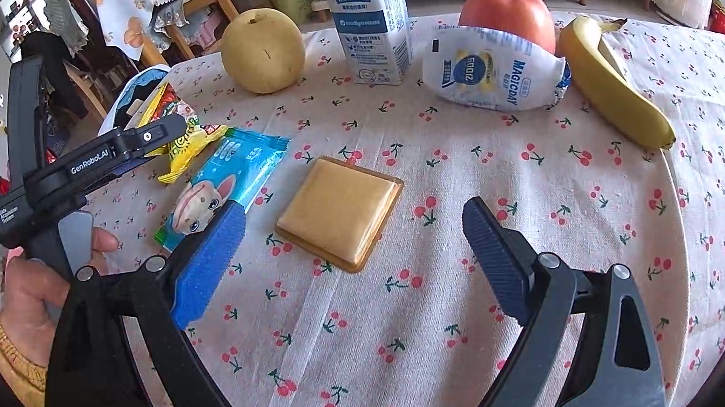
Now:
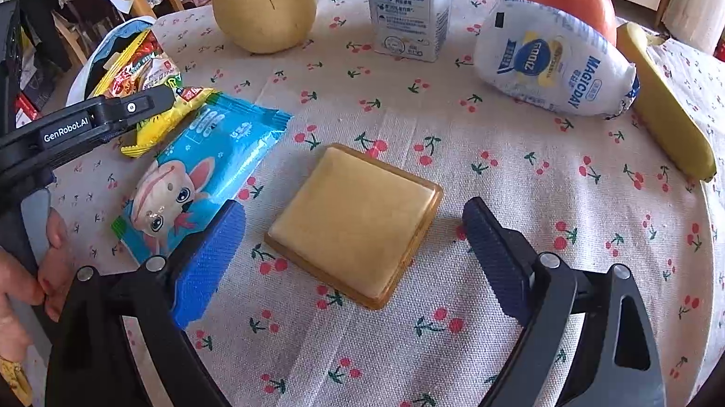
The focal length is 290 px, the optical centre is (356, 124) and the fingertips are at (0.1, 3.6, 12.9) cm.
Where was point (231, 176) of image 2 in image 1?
[248, 187]
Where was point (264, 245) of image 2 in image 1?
[275, 234]
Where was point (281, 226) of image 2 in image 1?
[286, 219]
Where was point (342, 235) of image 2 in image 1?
[329, 220]
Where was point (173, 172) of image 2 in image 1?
[204, 189]
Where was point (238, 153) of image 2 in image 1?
[252, 170]
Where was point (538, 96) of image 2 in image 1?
[482, 100]
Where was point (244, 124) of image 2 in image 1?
[255, 148]
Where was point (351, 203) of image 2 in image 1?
[334, 197]
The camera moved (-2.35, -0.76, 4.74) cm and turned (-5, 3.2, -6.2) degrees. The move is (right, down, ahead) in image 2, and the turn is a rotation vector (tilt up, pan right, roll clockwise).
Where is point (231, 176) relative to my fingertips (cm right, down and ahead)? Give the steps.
Same point in image 1: (248, 187)
Lens distortion: small
Corrected for the turn = (248, 187) rotated by (5, -3.2, 6.2) degrees = (226, 149)
Disparity in y = 149 - 176 = -27 px
Pixels from centre = 149 - 124 = 25 px
Depth = (focal length * move down - pixels from centre * move ahead) / disparity = (290 * (-0.76) - 25 * 4.74) / (-27) = (-220.4 - 118.5) / (-27) = -338.9 / (-27) = 12.6 cm
Right of the camera ≈ -5.9 cm
Down from the camera ≈ 2.5 cm
From the fingertips = (right, down, depth) - fingertips = (-5.9, 2.5, 12.6) - (0.1, 3.6, 12.9) = (-6.0, -1.1, -0.3) cm
Is that point where the fingertips would close? no
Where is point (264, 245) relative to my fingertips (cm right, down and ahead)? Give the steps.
Same point in image 1: (275, 234)
Lens distortion: large, but it mostly cancels out here
Corrected for the turn = (275, 234) rotated by (5, -3.2, 6.2) degrees = (250, 198)
Disparity in y = 198 - 245 = -47 px
Pixels from centre = 198 - 124 = 74 px
Depth = (focal length * move down - pixels from centre * move ahead) / disparity = (290 * (-0.76) - 74 * 4.74) / (-47) = (-220.4 - 350.76) / (-47) = -571.16 / (-47) = 12.2 cm
Right of the camera ≈ -4.3 cm
Down from the camera ≈ 5.6 cm
From the fingertips = (right, down, depth) - fingertips = (-4.3, 5.6, 12.2) - (0.1, 3.6, 12.9) = (-4.4, 2.0, -0.7) cm
Is that point where the fingertips would close? maybe
